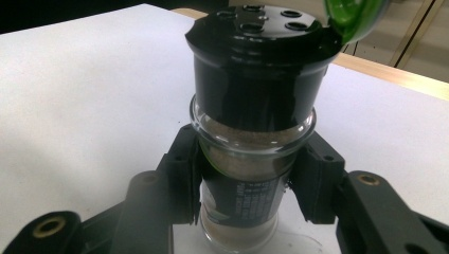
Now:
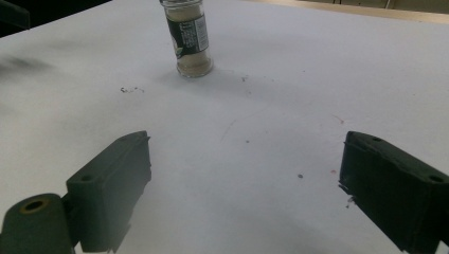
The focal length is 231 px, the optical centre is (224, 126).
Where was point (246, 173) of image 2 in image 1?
out of view
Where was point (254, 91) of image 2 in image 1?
out of view
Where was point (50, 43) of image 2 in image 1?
out of view
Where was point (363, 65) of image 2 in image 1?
out of view
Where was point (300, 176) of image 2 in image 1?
out of view
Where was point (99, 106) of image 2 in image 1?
out of view
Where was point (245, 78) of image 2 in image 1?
out of view
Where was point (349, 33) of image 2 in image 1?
out of view
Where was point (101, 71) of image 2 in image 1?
[42, 179]
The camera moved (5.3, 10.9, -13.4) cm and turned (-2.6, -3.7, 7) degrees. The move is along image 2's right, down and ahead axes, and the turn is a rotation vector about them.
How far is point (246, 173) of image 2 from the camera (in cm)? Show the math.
Match in image 1: out of view, so can't triangulate
Depth by eye ≈ 15.7 cm
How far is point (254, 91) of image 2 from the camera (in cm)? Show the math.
Match in image 1: out of view, so can't triangulate
Depth by eye ≈ 22.2 cm
